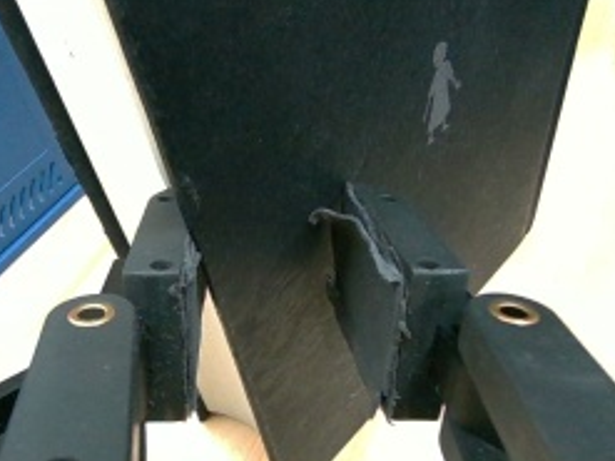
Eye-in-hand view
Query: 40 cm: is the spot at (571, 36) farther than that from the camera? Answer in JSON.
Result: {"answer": false}
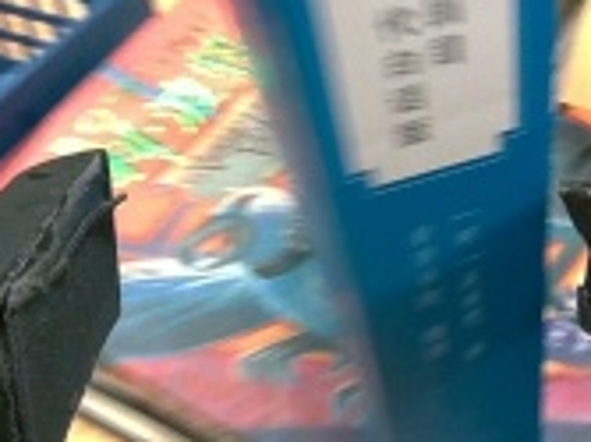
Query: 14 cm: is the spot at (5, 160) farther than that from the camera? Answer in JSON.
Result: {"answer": true}
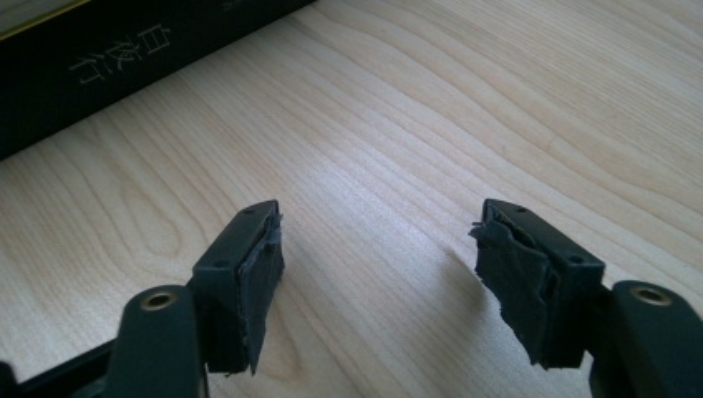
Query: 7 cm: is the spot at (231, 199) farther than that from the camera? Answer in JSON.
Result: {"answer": true}
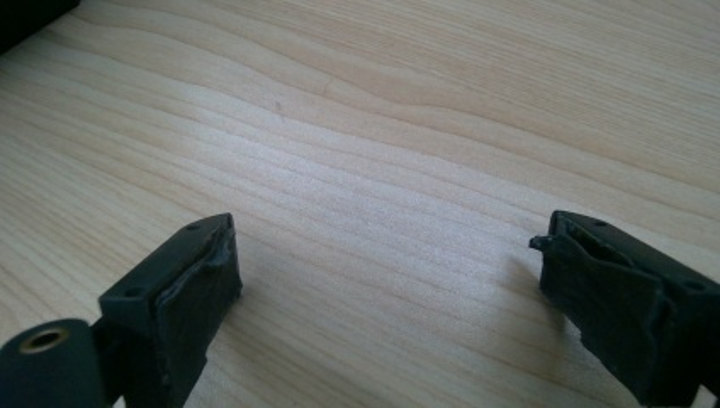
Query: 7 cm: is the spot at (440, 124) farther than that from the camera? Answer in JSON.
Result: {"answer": true}
